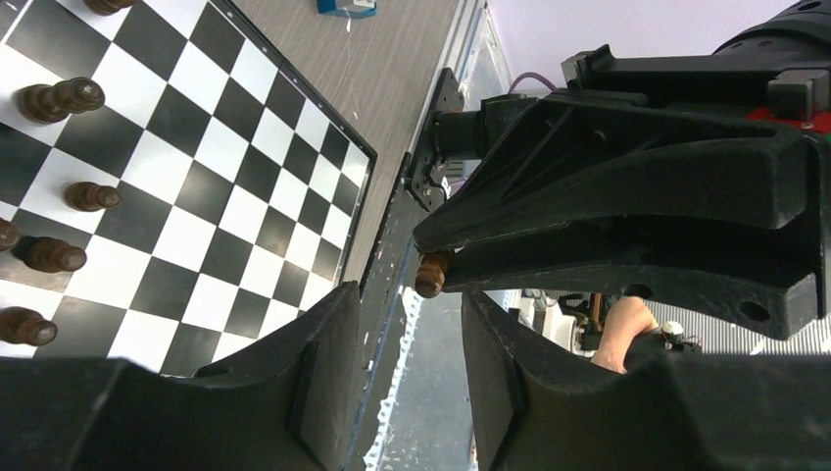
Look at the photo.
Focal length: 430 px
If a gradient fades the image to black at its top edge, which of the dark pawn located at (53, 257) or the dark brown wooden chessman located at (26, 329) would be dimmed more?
The dark pawn
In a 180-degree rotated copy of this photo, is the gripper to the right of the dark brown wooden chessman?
No
